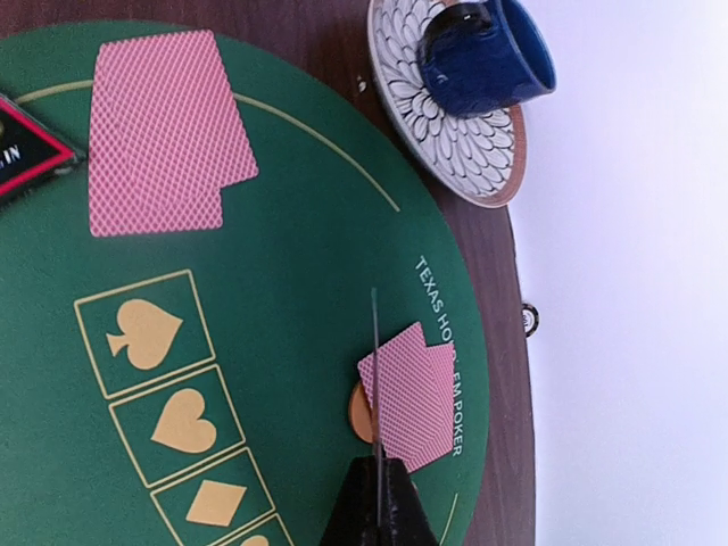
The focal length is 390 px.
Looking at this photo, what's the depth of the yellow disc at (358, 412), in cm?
roughly 21.8 cm
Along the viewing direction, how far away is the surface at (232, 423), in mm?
roughly 167 mm
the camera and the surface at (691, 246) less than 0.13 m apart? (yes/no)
no
